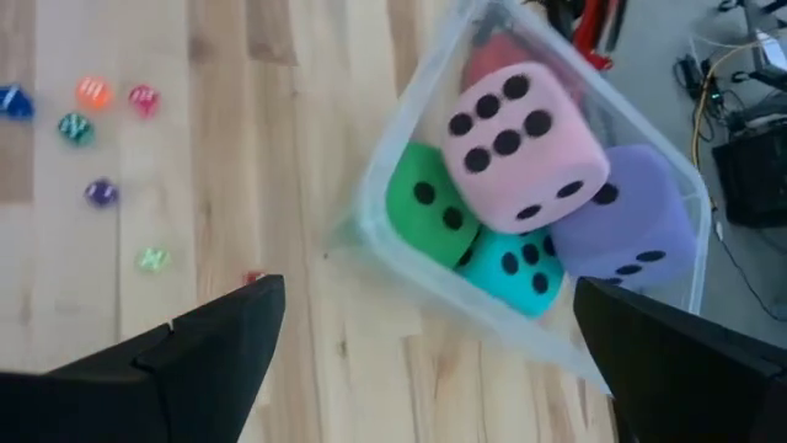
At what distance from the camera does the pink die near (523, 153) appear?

22.2 centimeters

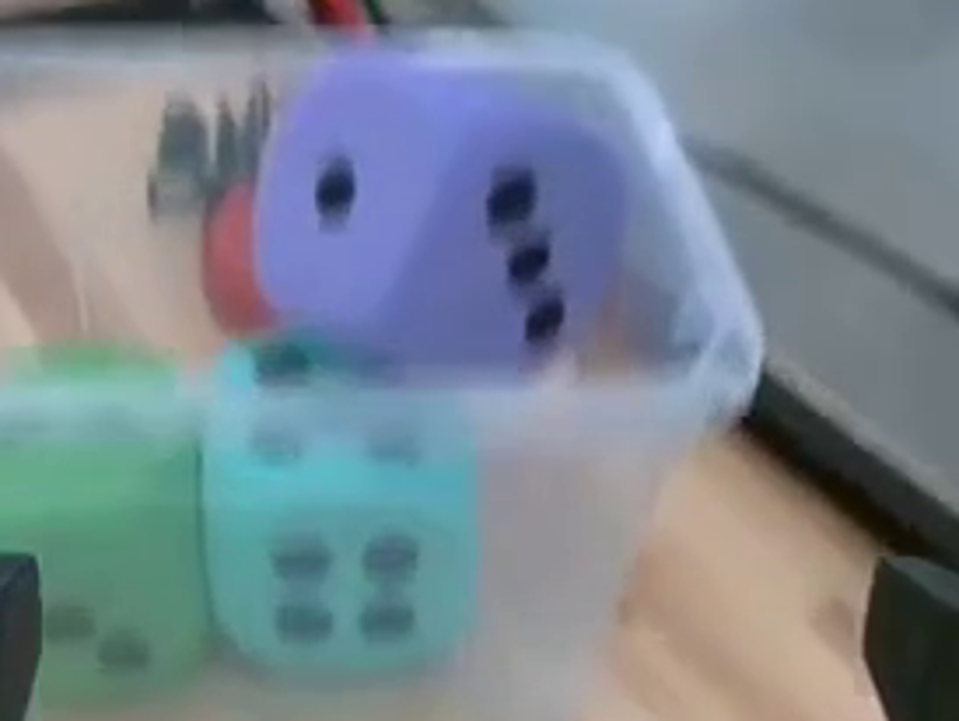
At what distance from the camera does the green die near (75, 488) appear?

26.4 centimeters

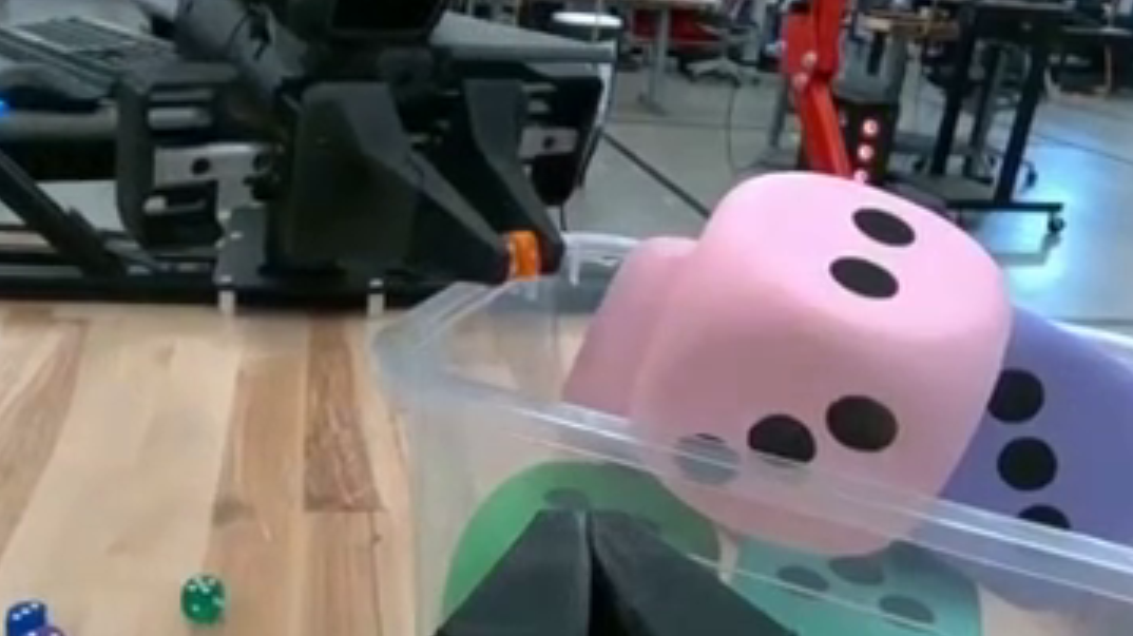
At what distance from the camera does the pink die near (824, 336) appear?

24.8 centimeters

